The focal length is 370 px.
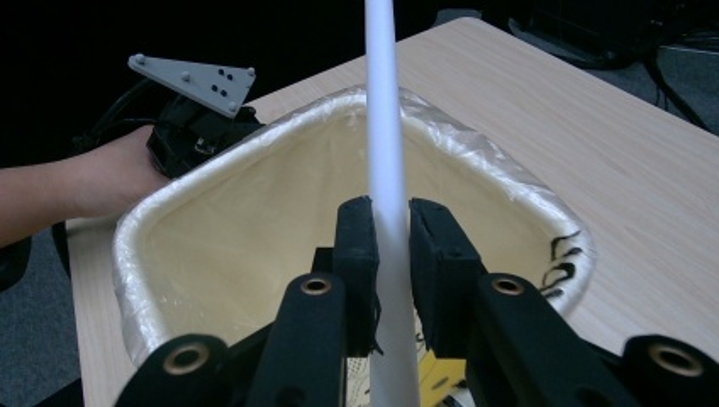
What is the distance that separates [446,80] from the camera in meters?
0.466

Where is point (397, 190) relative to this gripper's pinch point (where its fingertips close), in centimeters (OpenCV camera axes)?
(0.3, -1.0, 0.3)

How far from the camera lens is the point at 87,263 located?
331 mm

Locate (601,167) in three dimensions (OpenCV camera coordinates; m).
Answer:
(0.238, -0.035, 0.359)

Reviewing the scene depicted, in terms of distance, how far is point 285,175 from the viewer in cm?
21.8

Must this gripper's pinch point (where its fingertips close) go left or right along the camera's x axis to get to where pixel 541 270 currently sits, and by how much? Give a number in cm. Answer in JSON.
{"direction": "right", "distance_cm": 6.5}

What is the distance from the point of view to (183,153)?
286 mm

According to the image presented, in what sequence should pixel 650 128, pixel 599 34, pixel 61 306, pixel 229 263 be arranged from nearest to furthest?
pixel 229 263 < pixel 650 128 < pixel 61 306 < pixel 599 34

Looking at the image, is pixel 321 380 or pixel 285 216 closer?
pixel 321 380

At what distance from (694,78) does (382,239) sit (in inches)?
74.59

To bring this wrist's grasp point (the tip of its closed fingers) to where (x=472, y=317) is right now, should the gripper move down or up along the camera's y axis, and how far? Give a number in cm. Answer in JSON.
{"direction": "down", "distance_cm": 1.7}

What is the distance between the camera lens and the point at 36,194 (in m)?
0.288

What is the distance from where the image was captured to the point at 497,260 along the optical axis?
188 millimetres

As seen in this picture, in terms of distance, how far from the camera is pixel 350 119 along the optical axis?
21.3cm

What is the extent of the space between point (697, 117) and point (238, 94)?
5.367ft

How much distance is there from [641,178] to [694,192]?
42 millimetres

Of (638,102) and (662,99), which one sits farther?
(662,99)

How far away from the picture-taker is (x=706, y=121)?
1269mm

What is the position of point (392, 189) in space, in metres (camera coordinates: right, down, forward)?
(0.011, -0.004, 0.115)

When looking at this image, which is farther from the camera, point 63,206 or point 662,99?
point 662,99

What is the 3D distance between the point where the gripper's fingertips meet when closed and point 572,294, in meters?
0.074

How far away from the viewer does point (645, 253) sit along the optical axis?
0.298 m

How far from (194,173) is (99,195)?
16.7 cm

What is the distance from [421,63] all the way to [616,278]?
13.51 inches

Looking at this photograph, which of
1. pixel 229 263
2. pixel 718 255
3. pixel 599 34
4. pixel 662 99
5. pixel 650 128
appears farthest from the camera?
pixel 599 34

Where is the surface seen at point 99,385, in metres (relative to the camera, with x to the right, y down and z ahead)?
(-0.187, 0.132, 0.264)

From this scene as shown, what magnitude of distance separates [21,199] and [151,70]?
160 mm
